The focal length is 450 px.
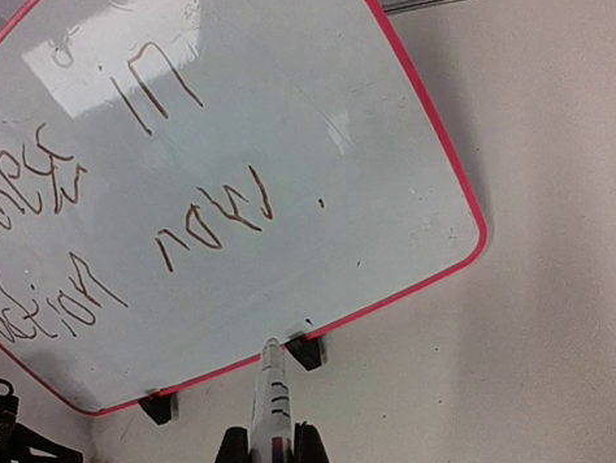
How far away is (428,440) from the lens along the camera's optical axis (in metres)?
0.28

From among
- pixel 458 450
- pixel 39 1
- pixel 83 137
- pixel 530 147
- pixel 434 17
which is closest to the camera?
pixel 39 1

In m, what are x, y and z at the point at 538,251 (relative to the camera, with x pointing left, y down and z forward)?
(-0.170, 0.016, 0.301)

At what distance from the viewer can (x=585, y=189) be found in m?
0.30

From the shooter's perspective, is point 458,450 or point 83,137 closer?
point 83,137

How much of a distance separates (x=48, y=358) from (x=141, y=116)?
25.1 centimetres

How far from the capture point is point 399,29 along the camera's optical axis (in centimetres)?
48.2

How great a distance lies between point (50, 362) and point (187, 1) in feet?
1.07

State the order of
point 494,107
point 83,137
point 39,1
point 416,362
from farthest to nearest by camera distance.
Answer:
point 494,107, point 416,362, point 83,137, point 39,1

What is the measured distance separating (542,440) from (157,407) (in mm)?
313

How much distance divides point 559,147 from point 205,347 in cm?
32.9

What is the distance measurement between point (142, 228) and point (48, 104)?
0.320 ft

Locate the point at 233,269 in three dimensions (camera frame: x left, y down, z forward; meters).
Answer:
(0.049, 0.025, 0.293)

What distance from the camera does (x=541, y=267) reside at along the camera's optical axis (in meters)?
0.29

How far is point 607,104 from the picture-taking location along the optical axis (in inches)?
12.56

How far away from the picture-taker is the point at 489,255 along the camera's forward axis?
32.0cm

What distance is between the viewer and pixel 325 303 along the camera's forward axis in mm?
316

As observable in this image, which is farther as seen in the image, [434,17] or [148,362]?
[434,17]

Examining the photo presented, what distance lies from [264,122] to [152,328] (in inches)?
7.30

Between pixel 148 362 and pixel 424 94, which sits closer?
pixel 424 94

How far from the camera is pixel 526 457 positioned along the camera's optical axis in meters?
0.24

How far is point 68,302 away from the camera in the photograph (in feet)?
1.00

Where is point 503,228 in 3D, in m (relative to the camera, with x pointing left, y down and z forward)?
(-0.150, -0.002, 0.323)
